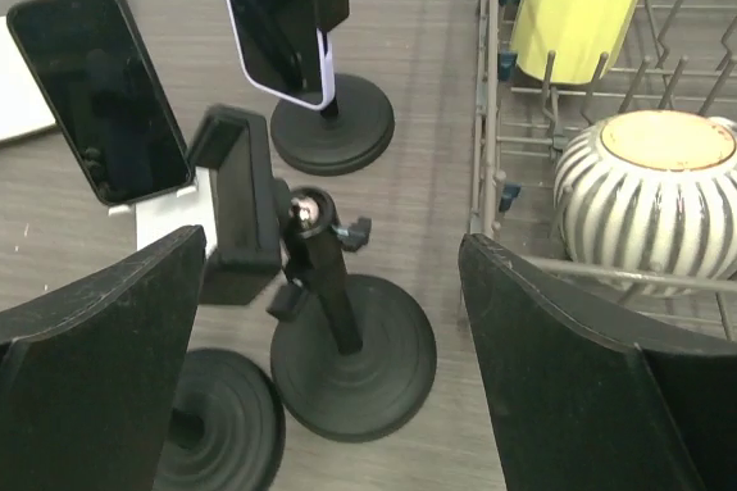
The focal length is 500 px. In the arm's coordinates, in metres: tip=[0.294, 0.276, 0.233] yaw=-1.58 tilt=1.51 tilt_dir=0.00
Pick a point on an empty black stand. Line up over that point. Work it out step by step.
Empty black stand: pixel (350, 355)
Spot straight below the gripper: (385, 406)
Error right in the image ≈ -0.021 m
Error up in the image ≈ 0.031 m
Image right, in the arm's axes = (cos(yaw), sin(yaw)) = (cos(-1.58), sin(-1.58)) = (-0.009, -1.000)
Image up, in the arm's axes = (-sin(yaw), cos(yaw)) = (1.000, -0.009)
Move = error right × image right + error up × image up = -0.021 × (-0.009, -1.000) + 0.031 × (1.000, -0.009) = (0.031, 0.021) m
New position = tip + move = (0.294, 0.276) + (0.031, 0.021) = (0.325, 0.297) m
Distance to move = √(0.031² + 0.021²) = 0.037 m
Lined up before moving (within 0.02 m)? 0.037 ≥ 0.02, so no
